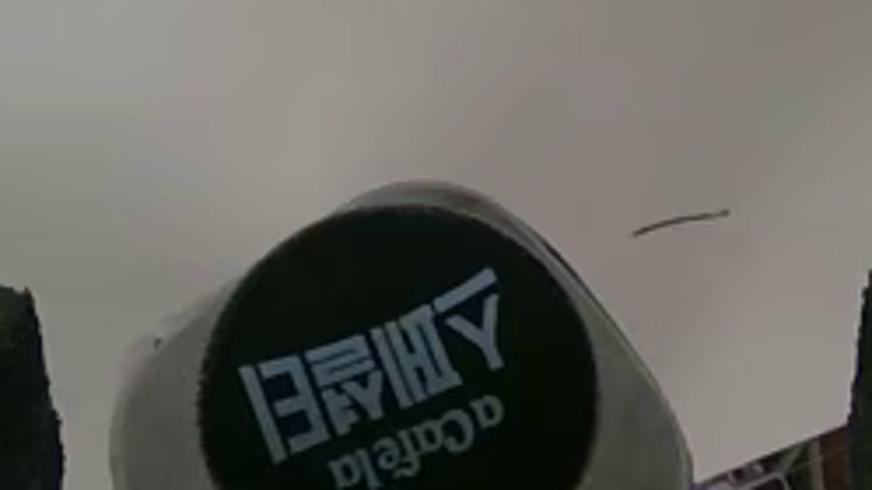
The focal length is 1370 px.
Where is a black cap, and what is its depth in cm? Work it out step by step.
Pixel: (393, 393)
Edge pixels: (201, 399), (597, 399)
Size in the image = 597 - 201 = 396 px
Actual size ≈ 3.8 cm
Depth = focal length * actual size / size in the image = 1370 * 3.8 / 396 = 13.1 cm
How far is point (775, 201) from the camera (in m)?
0.318
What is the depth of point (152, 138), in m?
0.309
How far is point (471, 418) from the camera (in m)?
0.132
